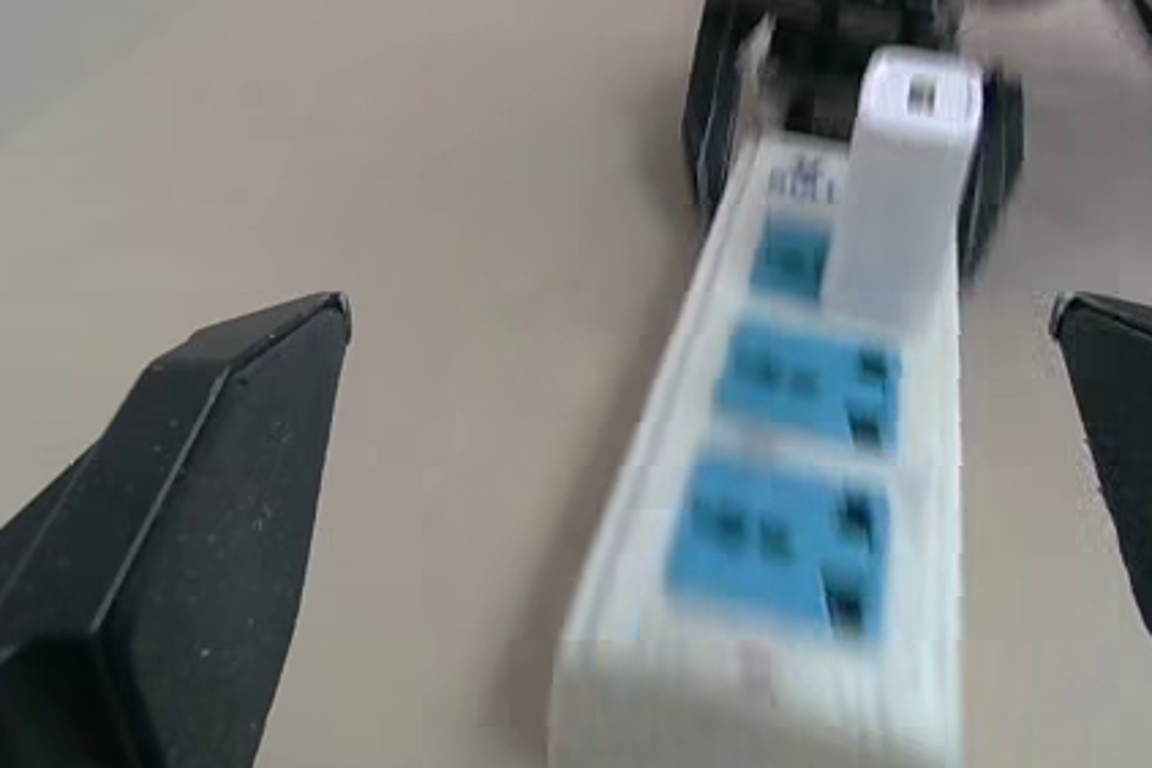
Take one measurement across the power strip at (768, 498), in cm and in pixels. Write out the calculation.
Physical size ≈ 6.2 cm
Edges: (611, 498), (960, 498)
Size in the image = 960 − 611 = 349 px
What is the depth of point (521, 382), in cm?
26.5
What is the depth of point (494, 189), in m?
0.34
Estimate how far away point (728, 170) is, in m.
0.32
